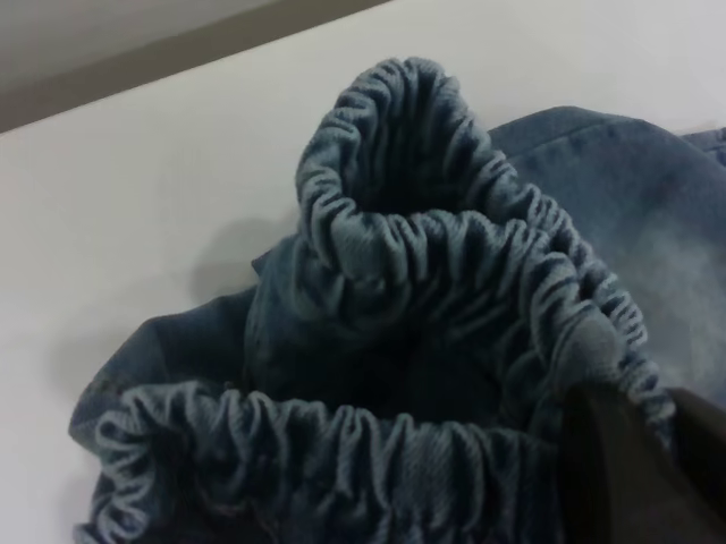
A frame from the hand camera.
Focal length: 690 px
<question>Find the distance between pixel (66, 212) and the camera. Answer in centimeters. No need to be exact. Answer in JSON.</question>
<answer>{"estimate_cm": 31}</answer>
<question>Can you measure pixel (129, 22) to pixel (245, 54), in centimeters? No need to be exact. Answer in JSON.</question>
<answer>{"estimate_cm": 6}</answer>
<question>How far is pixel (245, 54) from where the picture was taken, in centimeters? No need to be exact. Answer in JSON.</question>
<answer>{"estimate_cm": 35}</answer>
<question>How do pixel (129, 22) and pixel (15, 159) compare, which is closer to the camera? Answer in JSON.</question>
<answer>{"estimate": "pixel (15, 159)"}</answer>
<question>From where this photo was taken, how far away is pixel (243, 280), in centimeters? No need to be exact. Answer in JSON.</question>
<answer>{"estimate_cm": 32}</answer>
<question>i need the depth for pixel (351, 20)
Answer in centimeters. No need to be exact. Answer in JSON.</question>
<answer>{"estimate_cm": 37}</answer>
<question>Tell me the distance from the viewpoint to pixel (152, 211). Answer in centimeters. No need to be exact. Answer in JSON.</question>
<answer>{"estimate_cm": 32}</answer>
